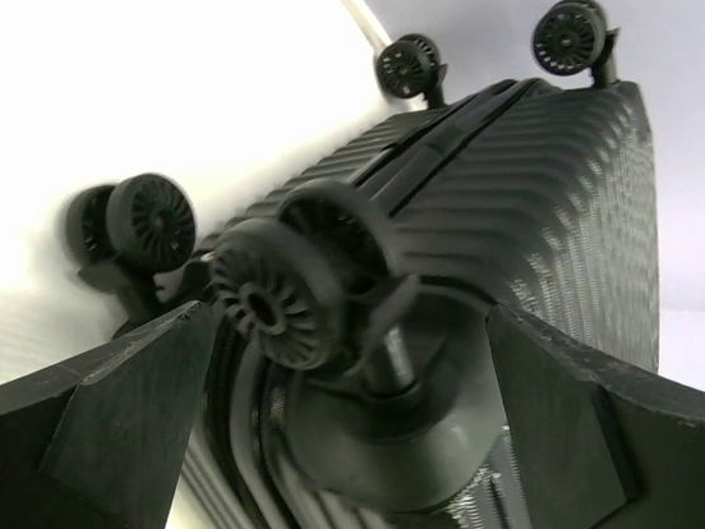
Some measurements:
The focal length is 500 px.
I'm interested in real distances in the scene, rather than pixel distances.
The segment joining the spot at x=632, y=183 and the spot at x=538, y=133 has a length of 8cm.
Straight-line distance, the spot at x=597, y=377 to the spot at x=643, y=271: 35cm.
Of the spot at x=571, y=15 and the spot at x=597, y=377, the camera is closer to the spot at x=597, y=377.
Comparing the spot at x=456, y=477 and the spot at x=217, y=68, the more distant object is the spot at x=217, y=68.
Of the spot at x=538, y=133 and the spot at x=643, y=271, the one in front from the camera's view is the spot at x=538, y=133.
